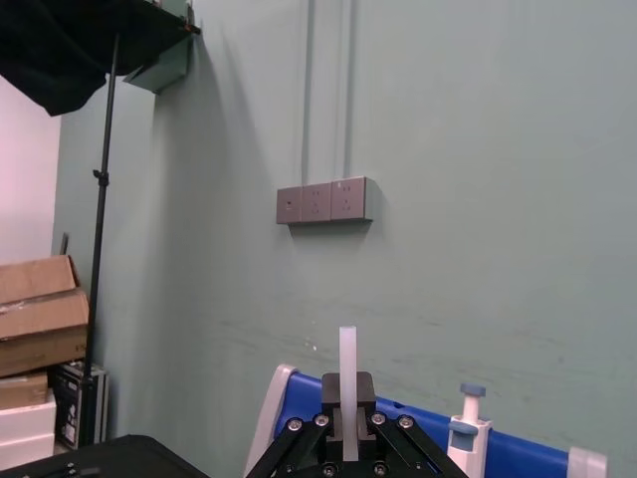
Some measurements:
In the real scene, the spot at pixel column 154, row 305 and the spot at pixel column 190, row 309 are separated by 0.25m, point to point.
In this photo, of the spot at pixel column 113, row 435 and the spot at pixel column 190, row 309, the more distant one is the spot at pixel column 113, row 435.
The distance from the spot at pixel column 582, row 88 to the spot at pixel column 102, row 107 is 2.05m.
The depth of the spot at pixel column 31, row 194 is 2.25m.
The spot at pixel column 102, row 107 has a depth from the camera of 1.93m.
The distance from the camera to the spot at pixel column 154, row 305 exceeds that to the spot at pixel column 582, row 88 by 0.83m.
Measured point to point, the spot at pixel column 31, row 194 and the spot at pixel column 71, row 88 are 1.52m apart.
